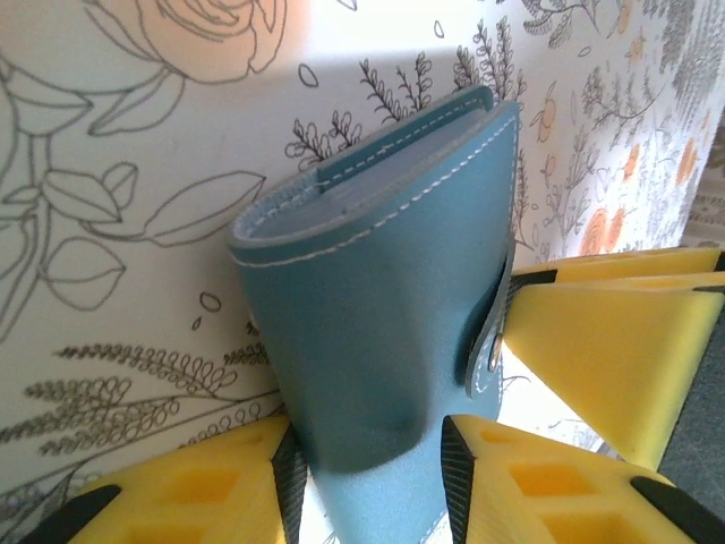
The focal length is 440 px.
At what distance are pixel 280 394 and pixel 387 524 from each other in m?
0.042

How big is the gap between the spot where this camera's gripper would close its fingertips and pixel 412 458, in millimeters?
12

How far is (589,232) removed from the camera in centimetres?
21.8

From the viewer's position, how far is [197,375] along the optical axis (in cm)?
7.4

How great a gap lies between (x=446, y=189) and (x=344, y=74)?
0.091ft

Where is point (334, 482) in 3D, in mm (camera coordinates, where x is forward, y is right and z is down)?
(86, -6, 41)

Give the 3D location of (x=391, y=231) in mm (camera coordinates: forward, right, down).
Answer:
(67, 4, -6)

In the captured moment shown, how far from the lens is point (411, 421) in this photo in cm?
9.2

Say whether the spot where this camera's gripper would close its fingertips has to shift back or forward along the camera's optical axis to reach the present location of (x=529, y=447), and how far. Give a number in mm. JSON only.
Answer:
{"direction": "back", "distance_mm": 21}

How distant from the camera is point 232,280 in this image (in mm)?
73

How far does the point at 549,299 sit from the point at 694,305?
31mm

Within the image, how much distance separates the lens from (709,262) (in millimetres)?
123

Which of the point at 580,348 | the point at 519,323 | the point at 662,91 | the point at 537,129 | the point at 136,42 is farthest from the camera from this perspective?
the point at 662,91

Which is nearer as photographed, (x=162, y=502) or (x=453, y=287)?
(x=162, y=502)

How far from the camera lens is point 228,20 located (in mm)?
61

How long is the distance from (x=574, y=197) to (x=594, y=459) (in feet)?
0.475

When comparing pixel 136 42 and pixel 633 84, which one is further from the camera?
pixel 633 84

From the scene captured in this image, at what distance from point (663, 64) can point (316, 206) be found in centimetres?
25.2

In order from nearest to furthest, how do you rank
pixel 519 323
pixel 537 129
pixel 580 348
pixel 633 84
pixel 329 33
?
pixel 329 33 → pixel 580 348 → pixel 519 323 → pixel 537 129 → pixel 633 84

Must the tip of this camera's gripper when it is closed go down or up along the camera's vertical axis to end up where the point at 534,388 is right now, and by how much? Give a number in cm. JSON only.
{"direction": "down", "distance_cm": 2.4}

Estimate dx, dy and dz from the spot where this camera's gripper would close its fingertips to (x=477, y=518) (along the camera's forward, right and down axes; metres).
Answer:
(-0.026, 0.015, 0.004)

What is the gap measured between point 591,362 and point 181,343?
8.0 cm

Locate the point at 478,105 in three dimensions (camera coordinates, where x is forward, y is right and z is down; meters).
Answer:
(0.106, 0.027, -0.040)

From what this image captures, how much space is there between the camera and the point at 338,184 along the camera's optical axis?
80 mm

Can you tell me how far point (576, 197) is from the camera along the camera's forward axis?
18.9 cm

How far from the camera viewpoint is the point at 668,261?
126 millimetres

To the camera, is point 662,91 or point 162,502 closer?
point 162,502
